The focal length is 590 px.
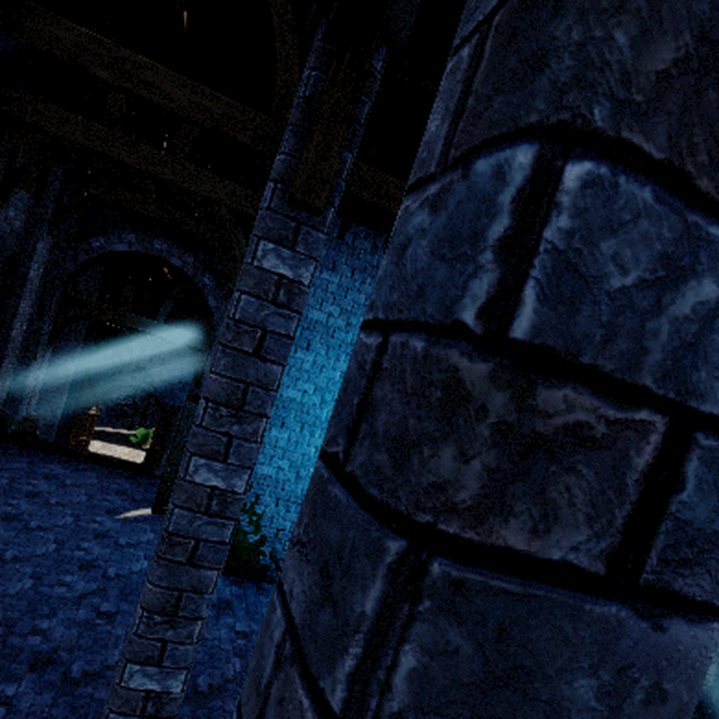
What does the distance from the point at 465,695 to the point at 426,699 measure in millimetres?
39

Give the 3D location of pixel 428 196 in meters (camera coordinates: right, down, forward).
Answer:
(0.09, -0.21, 0.79)

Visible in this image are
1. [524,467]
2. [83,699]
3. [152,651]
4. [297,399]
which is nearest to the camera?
[524,467]

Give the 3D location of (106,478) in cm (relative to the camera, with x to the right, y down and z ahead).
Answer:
(-622, 306, 1521)

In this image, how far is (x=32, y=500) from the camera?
12328mm

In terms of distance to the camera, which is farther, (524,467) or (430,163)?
(430,163)

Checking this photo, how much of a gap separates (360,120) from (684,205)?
4.26 metres

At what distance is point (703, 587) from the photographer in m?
0.61

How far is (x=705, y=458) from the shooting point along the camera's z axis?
60 cm

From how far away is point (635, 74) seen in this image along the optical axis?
561 millimetres

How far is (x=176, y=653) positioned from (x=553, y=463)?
4.68m

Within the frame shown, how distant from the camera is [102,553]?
10.7 m

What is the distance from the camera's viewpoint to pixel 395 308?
77cm

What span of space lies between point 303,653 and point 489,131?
622mm

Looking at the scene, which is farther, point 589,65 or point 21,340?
point 21,340

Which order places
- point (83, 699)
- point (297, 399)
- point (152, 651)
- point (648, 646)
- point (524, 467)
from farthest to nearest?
point (297, 399)
point (83, 699)
point (152, 651)
point (648, 646)
point (524, 467)

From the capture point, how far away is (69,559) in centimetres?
1013

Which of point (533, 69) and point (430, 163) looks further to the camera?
point (430, 163)

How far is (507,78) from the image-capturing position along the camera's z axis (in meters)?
0.65

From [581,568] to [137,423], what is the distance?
52.6 m

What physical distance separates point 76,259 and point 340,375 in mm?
10634

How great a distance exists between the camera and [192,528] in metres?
4.39

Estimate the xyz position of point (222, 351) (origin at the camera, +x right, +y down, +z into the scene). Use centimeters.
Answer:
(-96, -3, 442)
